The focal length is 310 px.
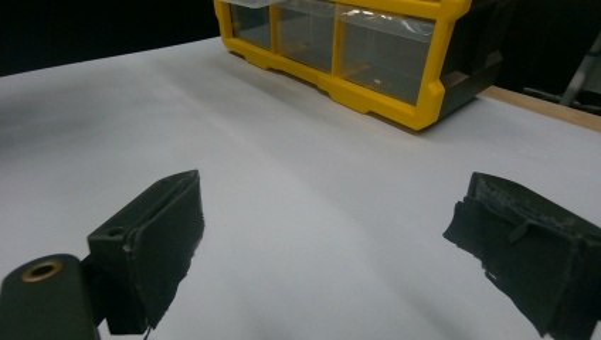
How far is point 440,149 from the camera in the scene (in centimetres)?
29.4

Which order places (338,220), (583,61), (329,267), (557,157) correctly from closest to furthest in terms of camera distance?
1. (329,267)
2. (338,220)
3. (557,157)
4. (583,61)

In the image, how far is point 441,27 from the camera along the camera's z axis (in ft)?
0.818

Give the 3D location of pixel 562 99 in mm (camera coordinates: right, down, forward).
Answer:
(1165, -309, 1358)

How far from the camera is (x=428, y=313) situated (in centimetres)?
16.8

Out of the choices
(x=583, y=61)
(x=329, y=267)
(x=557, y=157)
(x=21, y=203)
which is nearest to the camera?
(x=329, y=267)

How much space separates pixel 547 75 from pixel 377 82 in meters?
1.607

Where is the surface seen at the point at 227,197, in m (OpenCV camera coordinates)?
(-0.058, 0.023, 0.247)

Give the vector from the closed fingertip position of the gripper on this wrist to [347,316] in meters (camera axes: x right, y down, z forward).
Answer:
(0.018, 0.074, 0.056)

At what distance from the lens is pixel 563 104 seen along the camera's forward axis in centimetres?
135.8

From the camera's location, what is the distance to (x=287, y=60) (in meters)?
0.428

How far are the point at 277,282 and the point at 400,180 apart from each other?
0.445 ft

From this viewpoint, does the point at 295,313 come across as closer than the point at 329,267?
Yes

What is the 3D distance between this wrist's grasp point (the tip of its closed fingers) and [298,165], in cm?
16.6

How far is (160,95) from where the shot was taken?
404mm

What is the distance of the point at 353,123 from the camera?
335 millimetres

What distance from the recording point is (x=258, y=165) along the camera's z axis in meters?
0.279

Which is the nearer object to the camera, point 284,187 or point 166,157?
point 284,187

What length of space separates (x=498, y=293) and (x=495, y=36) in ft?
0.877

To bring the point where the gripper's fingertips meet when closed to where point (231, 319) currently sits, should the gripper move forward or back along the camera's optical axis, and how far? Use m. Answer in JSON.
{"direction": "forward", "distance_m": 0.057}

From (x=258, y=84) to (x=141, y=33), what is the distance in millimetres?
525

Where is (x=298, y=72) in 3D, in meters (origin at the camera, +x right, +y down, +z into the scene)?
(-0.002, -0.130, 0.416)

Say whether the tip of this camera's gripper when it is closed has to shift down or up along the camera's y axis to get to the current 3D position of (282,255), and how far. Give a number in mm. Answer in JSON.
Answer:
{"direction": "down", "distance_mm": 50}

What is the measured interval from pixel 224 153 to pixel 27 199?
165 mm

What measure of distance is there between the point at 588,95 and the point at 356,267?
168.6 cm

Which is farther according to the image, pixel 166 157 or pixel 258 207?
pixel 166 157

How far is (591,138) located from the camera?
0.308 m
